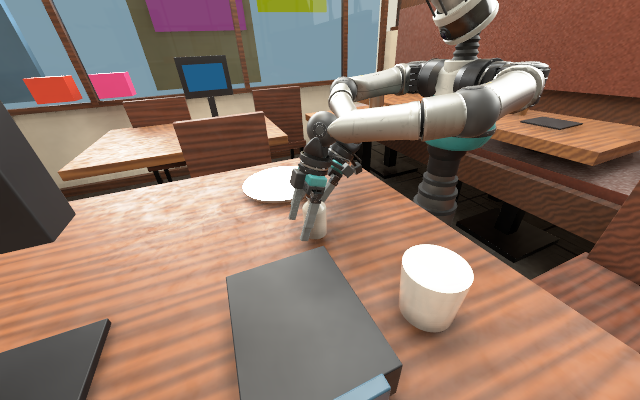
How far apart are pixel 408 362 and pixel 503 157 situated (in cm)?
149.5

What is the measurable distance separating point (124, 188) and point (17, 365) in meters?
2.94

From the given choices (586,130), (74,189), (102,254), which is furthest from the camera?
(74,189)

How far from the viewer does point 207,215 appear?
705 mm

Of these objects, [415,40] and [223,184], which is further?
[415,40]

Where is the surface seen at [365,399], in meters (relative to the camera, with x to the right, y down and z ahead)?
(0.042, 0.182, 0.225)

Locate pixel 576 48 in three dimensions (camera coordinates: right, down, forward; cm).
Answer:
(156.2, -92.2, 150.2)

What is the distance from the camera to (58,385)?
33.2 centimetres

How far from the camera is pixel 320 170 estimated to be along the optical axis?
506mm

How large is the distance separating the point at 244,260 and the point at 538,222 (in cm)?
226.9

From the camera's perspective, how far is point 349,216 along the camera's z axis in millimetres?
668

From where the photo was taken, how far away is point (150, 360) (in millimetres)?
369

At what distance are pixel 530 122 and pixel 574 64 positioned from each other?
57.7 cm

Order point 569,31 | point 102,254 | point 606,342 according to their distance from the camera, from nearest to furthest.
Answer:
point 606,342, point 102,254, point 569,31

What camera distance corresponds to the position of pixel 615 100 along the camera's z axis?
4.723ft

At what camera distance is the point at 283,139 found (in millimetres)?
1478

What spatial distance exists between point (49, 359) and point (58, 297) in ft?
0.54

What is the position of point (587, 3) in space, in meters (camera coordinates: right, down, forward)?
(1.537, -1.129, 1.418)

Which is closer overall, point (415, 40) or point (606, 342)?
point (606, 342)

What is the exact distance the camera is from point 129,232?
2.136 feet

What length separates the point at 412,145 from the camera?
200.6 cm

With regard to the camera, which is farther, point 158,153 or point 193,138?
point 158,153

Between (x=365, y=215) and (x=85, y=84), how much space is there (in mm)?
3002
